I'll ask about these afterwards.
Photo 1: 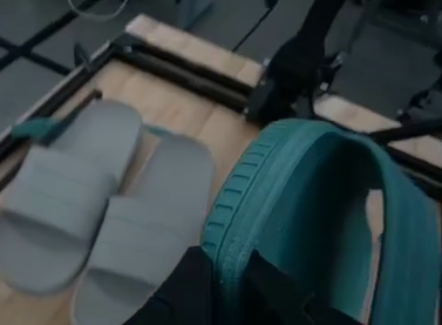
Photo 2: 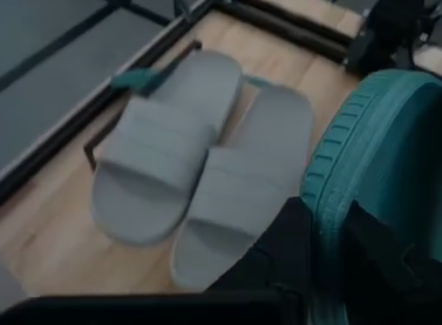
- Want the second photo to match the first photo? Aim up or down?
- Up.
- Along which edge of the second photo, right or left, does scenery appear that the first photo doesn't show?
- Left.
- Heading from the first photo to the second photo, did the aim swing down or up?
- Down.
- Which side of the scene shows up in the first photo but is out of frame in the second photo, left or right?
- Right.
